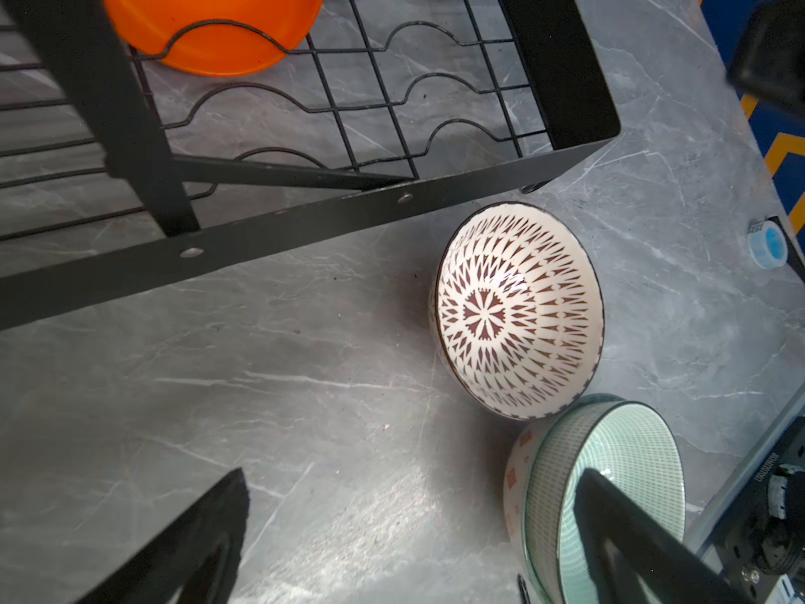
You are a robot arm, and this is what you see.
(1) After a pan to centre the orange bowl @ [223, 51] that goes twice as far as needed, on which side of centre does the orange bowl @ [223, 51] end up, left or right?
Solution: right
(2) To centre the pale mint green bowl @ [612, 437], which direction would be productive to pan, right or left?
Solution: right
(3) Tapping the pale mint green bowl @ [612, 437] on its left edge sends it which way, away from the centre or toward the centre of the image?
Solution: away from the centre
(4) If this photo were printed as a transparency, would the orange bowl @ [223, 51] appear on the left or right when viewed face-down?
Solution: right
